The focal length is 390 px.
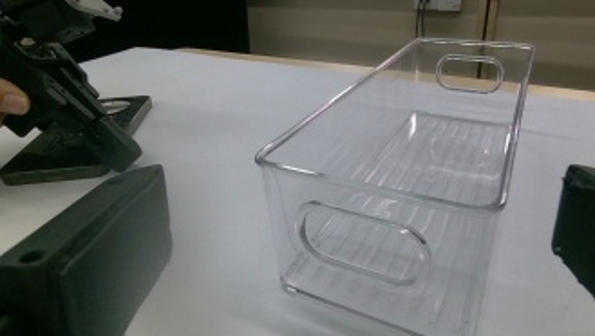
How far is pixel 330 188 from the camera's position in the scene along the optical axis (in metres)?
0.16

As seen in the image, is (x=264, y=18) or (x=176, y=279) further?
(x=264, y=18)

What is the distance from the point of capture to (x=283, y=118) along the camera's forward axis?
39.6 centimetres

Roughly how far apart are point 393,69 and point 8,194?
30.3 centimetres

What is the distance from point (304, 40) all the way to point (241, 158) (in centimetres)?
154.2

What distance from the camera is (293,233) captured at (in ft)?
0.59

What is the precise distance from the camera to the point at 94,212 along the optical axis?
69 millimetres

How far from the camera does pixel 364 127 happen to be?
266 mm

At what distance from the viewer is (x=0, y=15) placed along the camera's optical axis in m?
0.28

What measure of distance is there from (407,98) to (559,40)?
1268 millimetres

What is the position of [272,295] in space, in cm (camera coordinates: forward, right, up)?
(19.9, -1.2, -6.3)

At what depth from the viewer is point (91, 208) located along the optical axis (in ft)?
0.23

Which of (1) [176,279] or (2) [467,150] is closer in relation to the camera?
(1) [176,279]

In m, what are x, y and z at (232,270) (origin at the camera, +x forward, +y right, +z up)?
(0.217, -0.034, -0.055)

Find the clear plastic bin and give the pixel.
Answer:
[413, 179]

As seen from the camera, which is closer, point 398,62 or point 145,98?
point 398,62

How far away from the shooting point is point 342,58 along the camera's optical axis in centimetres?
170.4

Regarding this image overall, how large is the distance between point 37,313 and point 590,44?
1.60 metres
